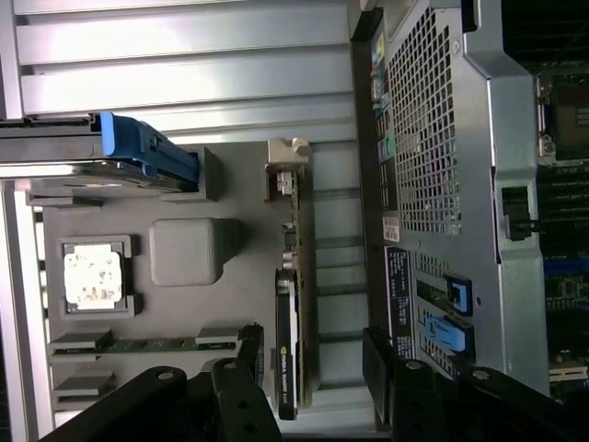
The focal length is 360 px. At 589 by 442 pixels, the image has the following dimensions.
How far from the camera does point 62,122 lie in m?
0.141

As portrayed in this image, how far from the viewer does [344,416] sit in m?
0.305

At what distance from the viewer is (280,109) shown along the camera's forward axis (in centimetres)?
29.6

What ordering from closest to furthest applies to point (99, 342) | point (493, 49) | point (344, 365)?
point (493, 49), point (99, 342), point (344, 365)

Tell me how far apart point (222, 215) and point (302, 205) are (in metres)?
0.065

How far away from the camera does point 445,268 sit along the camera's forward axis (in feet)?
0.582

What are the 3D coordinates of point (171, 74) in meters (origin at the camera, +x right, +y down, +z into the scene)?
(-0.100, -0.124, 0.295)

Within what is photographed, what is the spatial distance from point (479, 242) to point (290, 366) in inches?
5.30

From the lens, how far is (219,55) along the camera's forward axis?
0.295 m

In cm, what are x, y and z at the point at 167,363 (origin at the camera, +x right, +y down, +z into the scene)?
(-10.2, 11.2, 29.3)

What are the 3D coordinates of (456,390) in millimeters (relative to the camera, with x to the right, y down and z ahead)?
(44, 45, 97)

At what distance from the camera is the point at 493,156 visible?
0.429 feet

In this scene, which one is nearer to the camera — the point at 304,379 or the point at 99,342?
the point at 304,379

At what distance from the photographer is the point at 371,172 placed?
0.282 meters

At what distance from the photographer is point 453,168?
16.2cm

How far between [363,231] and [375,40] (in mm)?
143

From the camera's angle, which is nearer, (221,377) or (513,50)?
(221,377)

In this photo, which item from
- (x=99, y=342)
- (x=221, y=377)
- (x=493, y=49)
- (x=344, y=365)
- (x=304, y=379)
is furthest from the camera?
(x=344, y=365)

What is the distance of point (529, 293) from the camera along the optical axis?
132 mm

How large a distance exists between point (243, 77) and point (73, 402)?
0.285 m

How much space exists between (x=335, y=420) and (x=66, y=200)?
0.894 feet

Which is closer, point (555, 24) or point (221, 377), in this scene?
point (221, 377)

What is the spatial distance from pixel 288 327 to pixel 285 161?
103 millimetres
